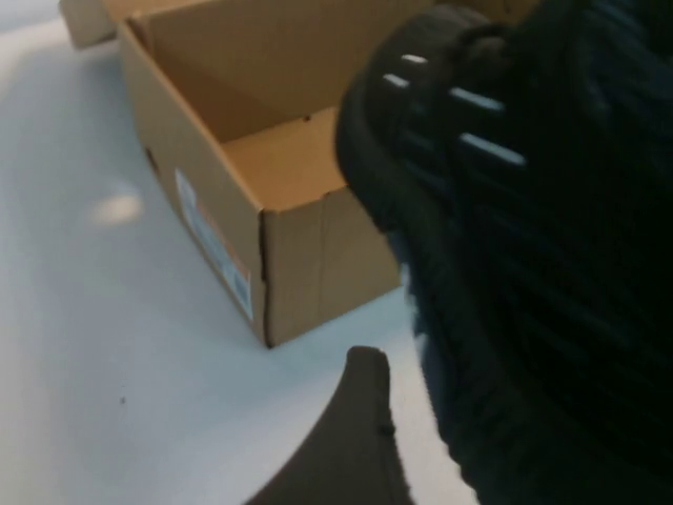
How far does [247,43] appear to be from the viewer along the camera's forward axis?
0.51 metres

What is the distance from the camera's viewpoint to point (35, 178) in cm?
52.0

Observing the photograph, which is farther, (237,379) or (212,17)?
(212,17)

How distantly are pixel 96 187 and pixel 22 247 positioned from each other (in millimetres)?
76

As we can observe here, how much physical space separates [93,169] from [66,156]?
0.03 m

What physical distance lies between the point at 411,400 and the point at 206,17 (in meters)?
0.31

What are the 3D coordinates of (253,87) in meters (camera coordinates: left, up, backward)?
(0.066, 0.151, -0.538)

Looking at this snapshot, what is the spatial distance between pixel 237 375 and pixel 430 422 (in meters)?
0.13

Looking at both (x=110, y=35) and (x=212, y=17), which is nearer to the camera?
(x=212, y=17)

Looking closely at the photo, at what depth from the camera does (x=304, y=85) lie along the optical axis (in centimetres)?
56.5

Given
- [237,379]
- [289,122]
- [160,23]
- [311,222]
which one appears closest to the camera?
[311,222]

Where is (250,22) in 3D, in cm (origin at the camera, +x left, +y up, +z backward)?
(6.4, 18.9, -49.8)

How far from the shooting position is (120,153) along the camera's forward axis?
0.54 m

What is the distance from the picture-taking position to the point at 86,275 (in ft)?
1.51

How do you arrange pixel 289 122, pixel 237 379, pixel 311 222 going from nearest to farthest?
pixel 311 222
pixel 237 379
pixel 289 122

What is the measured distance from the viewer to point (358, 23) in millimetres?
553

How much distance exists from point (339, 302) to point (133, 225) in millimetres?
179

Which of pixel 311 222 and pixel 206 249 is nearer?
pixel 311 222

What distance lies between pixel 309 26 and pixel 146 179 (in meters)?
0.18

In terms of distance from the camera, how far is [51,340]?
42.4cm

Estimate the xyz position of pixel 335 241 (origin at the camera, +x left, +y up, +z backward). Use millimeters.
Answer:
(-2, 15, -375)

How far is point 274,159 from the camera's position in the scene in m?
0.55

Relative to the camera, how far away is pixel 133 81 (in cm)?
46.3
